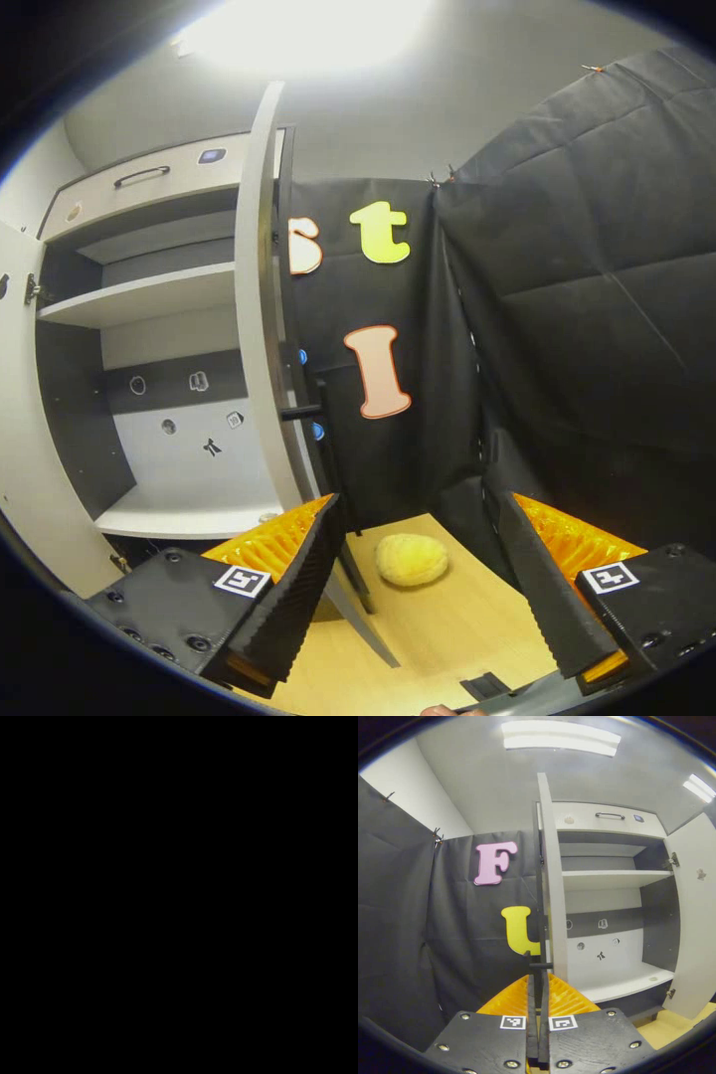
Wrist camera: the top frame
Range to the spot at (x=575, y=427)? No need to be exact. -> 24 centimetres
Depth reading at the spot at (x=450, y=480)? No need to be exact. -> 38 centimetres
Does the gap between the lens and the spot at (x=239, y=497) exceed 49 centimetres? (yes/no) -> No
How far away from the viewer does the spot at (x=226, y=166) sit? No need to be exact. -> 15 centimetres
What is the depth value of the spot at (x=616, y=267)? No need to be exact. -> 17 centimetres
